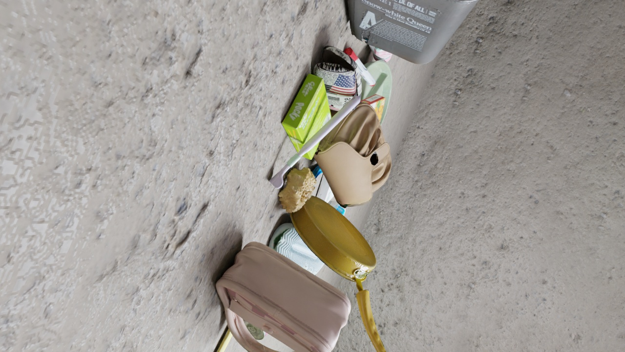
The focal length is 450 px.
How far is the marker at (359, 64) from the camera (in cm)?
83.0
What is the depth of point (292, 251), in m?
0.895
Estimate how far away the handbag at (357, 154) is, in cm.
84.9
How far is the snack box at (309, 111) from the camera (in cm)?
70.2
